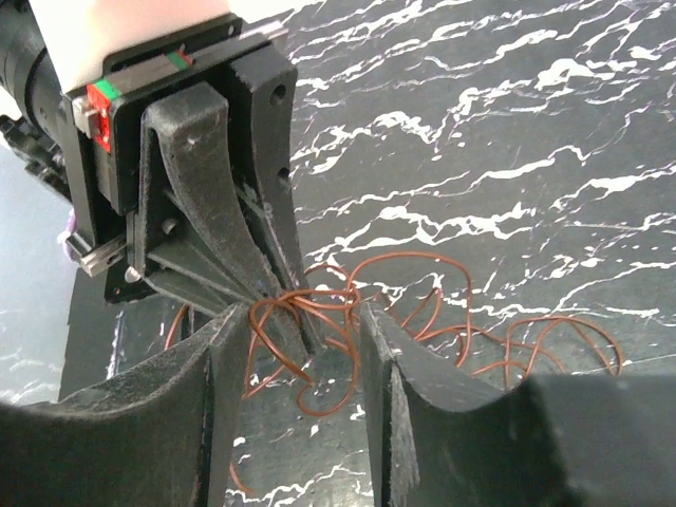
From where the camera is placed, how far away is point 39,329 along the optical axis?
0.431 m

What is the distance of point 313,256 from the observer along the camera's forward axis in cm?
38.0

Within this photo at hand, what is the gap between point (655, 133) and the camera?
346 mm

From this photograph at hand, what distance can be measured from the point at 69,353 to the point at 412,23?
1.554ft

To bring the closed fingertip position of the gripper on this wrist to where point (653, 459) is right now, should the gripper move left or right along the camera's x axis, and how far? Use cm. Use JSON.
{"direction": "right", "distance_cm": 3.3}

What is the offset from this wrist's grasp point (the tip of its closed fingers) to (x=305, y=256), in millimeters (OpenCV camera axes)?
(-15, -17, 234)

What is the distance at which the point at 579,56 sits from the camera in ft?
1.322

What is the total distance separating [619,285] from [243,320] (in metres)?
0.271

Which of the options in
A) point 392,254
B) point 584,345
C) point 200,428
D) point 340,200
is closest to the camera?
point 200,428

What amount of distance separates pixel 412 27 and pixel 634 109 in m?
0.236

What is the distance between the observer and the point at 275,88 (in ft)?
0.463

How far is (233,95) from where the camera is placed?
0.140m

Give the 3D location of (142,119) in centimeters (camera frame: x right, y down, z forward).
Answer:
(-5.3, -3.6, 12.3)

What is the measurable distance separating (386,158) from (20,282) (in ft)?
1.319

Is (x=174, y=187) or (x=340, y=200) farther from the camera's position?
(x=340, y=200)

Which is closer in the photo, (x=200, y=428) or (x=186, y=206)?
(x=200, y=428)

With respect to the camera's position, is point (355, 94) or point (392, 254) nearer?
point (392, 254)

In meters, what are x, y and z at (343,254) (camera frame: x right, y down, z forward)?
(0.004, 0.000, 0.373)

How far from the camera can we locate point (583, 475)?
3.0cm

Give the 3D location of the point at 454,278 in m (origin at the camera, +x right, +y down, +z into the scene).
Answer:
(0.084, 0.018, 0.335)

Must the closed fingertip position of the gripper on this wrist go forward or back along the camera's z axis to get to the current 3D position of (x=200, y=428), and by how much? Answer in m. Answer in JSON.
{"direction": "back", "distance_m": 0.066}

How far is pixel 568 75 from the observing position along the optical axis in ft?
1.300

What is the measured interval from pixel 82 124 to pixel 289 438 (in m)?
0.252

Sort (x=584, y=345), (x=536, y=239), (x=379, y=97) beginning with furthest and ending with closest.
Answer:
1. (x=379, y=97)
2. (x=536, y=239)
3. (x=584, y=345)

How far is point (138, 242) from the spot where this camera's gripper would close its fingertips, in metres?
0.071

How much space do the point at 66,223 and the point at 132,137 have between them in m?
0.446

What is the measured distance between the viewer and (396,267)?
0.353 meters
